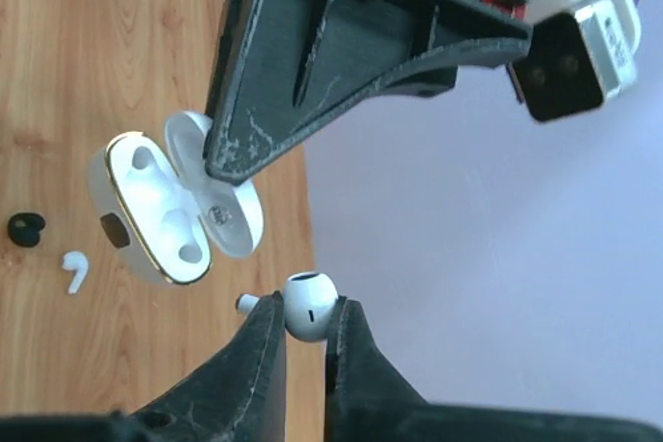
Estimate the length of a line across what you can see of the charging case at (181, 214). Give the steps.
Actual size ≈ 5.0 cm
Edges: (142, 133), (208, 270)
Apparent size = √((208 − 142)² + (270 − 133)²) = 152 px
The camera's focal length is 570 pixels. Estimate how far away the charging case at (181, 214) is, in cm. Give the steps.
Distance from the camera = focal length × actual size / apparent size = 570 × 5.0 / 152 = 18.8 cm
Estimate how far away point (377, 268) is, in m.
0.73
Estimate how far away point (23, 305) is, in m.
0.38
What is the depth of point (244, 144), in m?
0.18
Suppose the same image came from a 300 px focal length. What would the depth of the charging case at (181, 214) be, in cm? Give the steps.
Distance from the camera = focal length × actual size / apparent size = 300 × 5.0 / 152 = 9.9 cm
